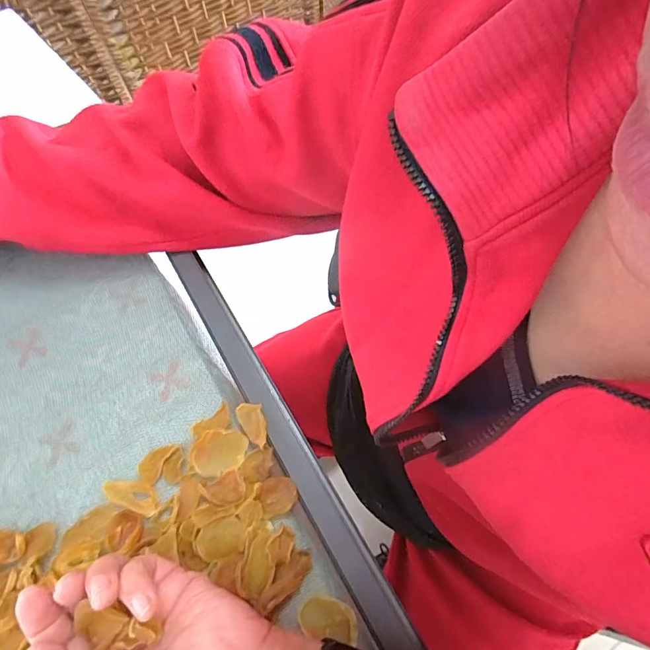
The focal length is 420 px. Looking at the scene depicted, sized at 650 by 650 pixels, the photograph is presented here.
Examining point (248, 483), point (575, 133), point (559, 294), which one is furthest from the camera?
point (248, 483)

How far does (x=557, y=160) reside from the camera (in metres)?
0.16

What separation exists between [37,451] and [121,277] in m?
0.15

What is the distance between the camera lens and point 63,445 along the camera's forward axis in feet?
0.97

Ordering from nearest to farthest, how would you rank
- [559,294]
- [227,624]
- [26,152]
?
[227,624], [559,294], [26,152]

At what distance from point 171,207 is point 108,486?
20.5 centimetres

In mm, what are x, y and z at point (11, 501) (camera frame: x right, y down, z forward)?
(-212, 119, 281)

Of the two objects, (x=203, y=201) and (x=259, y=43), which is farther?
(x=203, y=201)

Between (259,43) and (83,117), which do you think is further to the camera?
(83,117)

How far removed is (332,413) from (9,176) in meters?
0.36

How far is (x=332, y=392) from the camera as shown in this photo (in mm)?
488

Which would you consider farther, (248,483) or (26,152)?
(26,152)

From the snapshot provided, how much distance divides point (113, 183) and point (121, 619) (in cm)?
27.5

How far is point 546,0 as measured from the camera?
0.14 m

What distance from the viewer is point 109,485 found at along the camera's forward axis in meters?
0.28

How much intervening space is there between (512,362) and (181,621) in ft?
0.71

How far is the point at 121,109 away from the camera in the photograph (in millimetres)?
304

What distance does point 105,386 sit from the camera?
31.0 cm

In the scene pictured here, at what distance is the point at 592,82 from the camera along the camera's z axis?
0.15 metres

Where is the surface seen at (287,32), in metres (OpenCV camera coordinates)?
(-0.027, -0.208, 0.296)

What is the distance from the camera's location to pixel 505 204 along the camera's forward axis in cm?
17.3

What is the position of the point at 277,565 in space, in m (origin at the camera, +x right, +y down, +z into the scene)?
(-0.029, 0.144, 0.249)

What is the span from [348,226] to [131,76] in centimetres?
80.0
